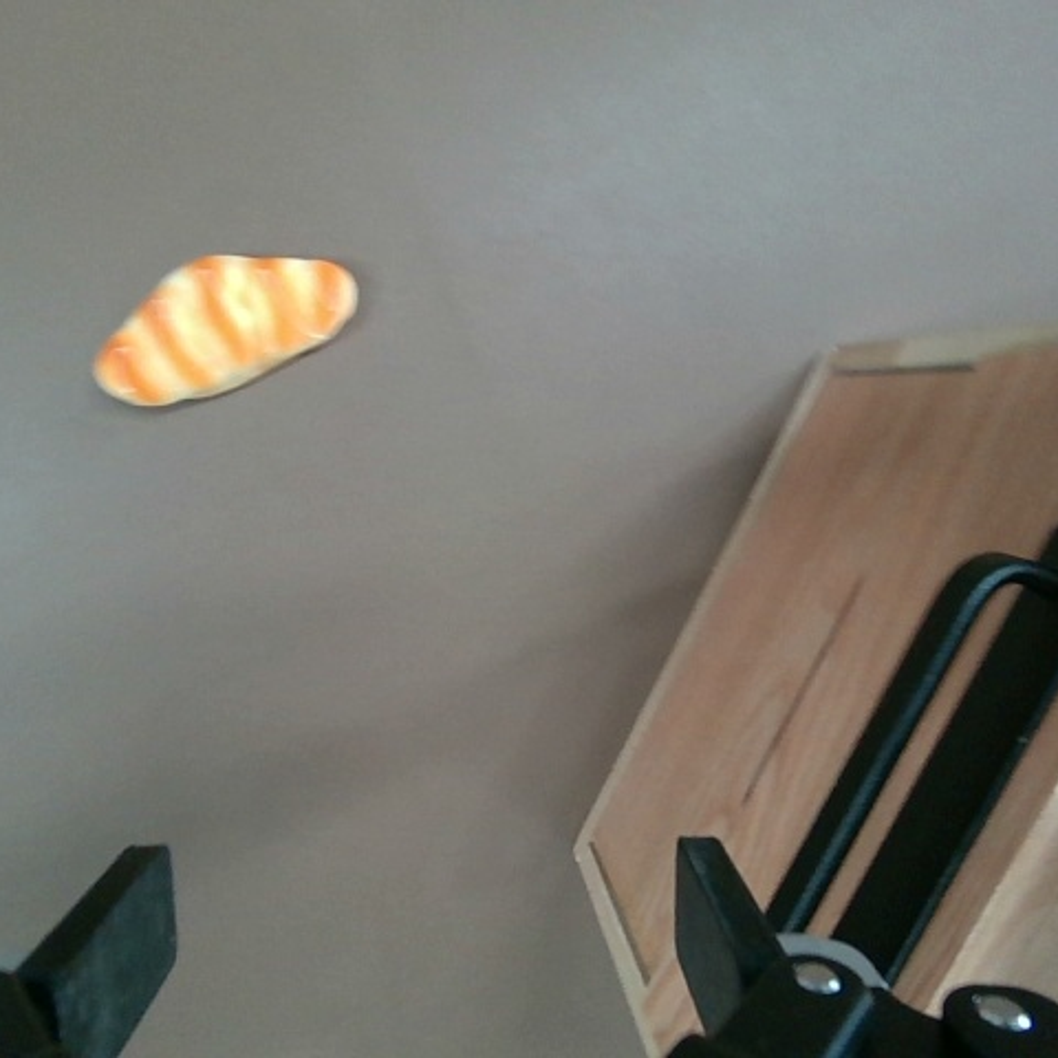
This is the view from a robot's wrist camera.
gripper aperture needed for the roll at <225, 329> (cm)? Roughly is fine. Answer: 6 centimeters
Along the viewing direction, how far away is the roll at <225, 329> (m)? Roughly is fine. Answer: 0.42 meters
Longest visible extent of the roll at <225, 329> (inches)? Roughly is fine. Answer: 5 inches
